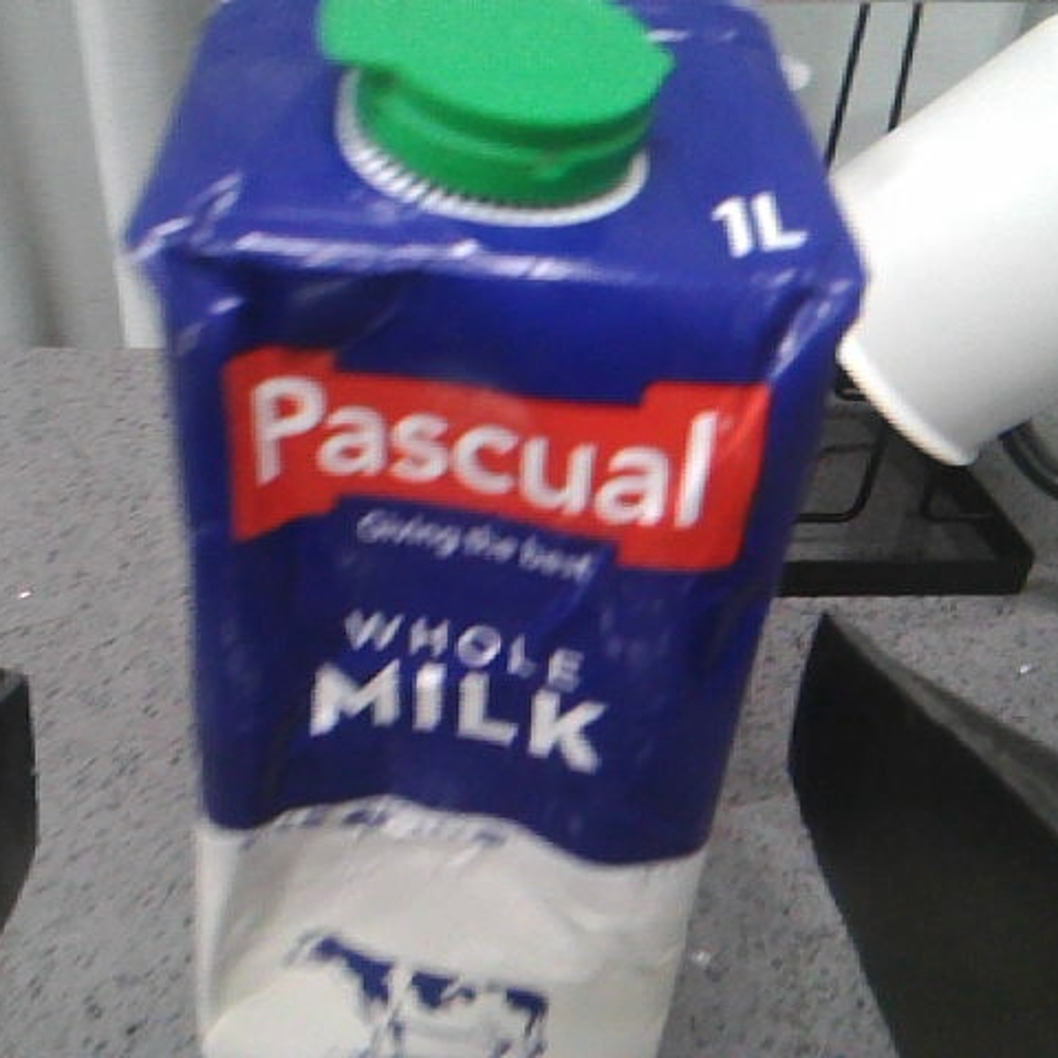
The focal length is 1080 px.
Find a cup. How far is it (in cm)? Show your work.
Location: (981, 208)
Opposite edges: (976, 71), (976, 452)
Size in pixels = 452 − 71 = 381 px
True size ≈ 10.1 cm
Distance = focal length × true size / size in pixels = 1080 × 10.1 / 381 = 28.6 cm
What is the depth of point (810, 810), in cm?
11.3
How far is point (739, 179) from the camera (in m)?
0.11
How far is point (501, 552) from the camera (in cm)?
11.9
